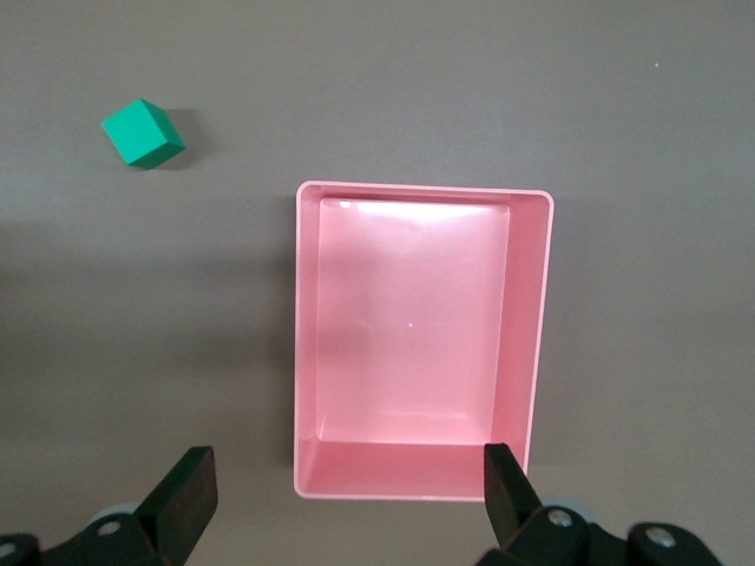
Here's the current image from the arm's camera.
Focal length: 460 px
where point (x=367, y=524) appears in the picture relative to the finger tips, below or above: Below.
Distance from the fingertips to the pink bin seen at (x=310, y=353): 35.2 cm.
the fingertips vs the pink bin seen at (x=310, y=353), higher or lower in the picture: Lower.
